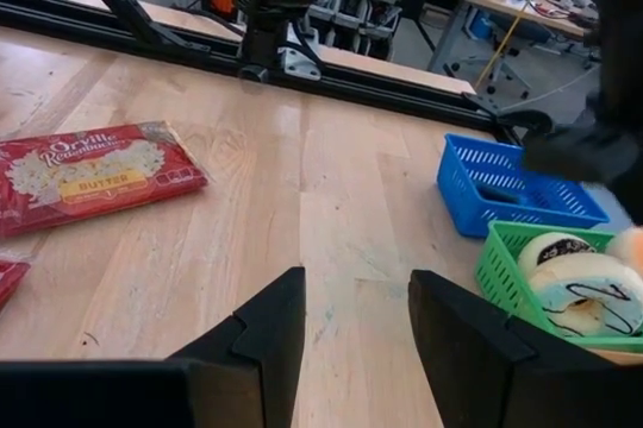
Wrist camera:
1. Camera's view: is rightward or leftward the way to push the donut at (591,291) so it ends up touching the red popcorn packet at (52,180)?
leftward
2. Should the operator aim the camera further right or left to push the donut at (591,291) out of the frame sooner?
left
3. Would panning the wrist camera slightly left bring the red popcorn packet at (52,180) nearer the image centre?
yes
